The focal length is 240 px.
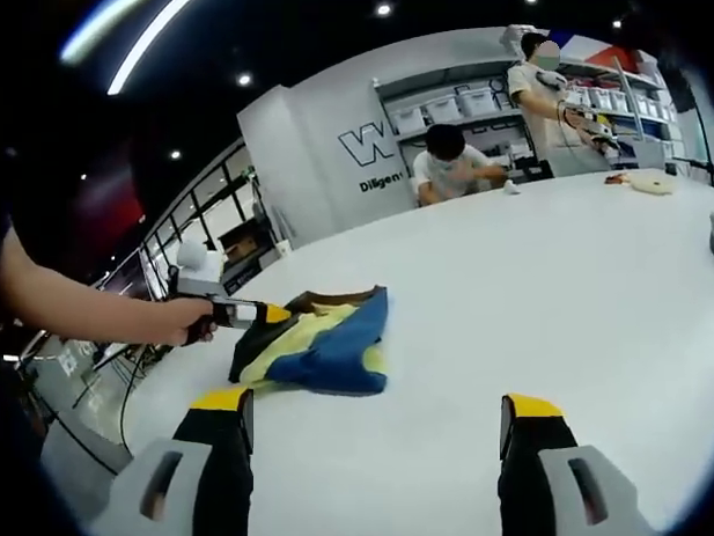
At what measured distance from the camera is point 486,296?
289 mm

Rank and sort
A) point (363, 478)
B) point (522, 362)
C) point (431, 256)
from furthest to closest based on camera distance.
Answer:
point (431, 256), point (522, 362), point (363, 478)

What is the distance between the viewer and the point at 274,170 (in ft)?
8.810

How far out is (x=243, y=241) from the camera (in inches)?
101.69

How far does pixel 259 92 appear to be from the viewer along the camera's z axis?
243.8 cm

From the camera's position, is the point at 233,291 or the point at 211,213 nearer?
the point at 233,291

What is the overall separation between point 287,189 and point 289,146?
1.727 feet

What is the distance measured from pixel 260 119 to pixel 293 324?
10.160 feet

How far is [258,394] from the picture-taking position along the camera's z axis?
0.278 m

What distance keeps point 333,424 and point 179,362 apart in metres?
0.542

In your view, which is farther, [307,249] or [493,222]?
[307,249]

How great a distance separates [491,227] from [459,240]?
0.097 meters

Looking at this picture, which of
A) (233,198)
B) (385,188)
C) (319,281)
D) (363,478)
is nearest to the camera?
(363,478)

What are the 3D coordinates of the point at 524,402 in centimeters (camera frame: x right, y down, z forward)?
(7.2, 5.7, 7.5)

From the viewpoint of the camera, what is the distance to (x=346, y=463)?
0.151 meters

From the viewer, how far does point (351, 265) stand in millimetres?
653

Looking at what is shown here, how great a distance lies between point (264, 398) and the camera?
265 mm

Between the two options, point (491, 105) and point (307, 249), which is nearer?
point (307, 249)

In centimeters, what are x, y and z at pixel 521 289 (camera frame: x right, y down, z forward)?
(21.4, 2.6, 26.7)

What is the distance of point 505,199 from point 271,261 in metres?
2.555

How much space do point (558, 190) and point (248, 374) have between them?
3.340ft

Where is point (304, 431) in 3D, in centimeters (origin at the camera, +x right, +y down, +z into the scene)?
(-5.4, 15.9, 19.9)

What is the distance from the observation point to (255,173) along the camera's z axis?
2739 millimetres
